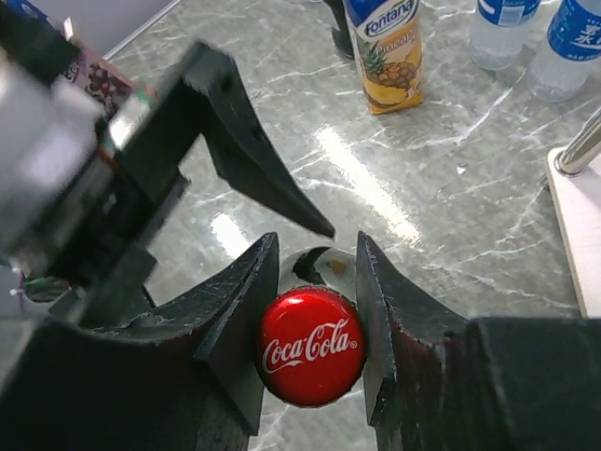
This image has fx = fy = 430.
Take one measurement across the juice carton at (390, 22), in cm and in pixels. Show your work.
True size ≈ 6.5 cm
Edges: (348, 24), (417, 22)
Size in the image = √((417 − 348)² + (24 − 22)²) = 69 px
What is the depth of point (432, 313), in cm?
7.9
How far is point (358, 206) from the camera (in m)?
0.538
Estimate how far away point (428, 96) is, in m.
0.560
